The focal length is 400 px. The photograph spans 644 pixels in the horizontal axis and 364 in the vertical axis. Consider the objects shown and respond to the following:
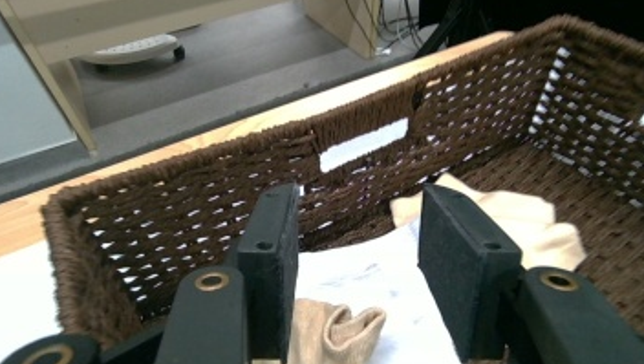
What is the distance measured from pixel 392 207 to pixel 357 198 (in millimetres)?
33

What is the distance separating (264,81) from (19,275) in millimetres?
1438

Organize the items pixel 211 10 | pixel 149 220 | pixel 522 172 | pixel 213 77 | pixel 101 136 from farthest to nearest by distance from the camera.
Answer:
1. pixel 213 77
2. pixel 101 136
3. pixel 211 10
4. pixel 522 172
5. pixel 149 220

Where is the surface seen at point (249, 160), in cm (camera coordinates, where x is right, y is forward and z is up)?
(-4.3, 23.9, 1.3)

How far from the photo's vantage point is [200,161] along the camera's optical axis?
22.1cm

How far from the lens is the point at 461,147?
0.34 m

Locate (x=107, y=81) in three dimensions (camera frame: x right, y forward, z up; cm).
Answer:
(-93.5, 172.4, 43.8)

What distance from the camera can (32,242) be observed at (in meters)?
0.34

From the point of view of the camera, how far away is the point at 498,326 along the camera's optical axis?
0.07 m

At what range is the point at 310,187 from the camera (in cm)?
27.6

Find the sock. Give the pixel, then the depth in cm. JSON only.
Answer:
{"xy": [324, 346], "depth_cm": 18.6}

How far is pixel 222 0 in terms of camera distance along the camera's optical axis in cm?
133.1

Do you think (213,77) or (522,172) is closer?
(522,172)

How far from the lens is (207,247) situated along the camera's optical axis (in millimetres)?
262

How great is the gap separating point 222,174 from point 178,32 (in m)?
2.05

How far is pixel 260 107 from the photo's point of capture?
153.4 cm

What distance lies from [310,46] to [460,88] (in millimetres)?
1670

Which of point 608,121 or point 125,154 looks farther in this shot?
point 125,154
